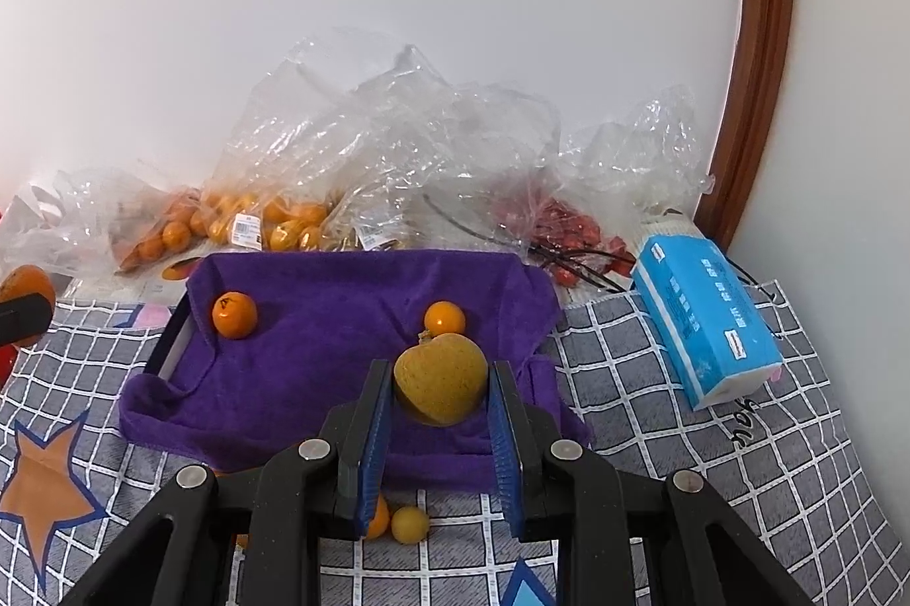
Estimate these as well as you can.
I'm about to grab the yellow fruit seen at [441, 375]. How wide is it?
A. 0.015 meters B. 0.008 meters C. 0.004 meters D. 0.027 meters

D

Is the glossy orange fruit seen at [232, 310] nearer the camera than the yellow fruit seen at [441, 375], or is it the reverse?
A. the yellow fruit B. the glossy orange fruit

A

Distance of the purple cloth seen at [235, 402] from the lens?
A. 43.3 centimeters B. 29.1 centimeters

B

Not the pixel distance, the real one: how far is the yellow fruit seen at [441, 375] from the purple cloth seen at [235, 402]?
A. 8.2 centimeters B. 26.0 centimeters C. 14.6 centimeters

B

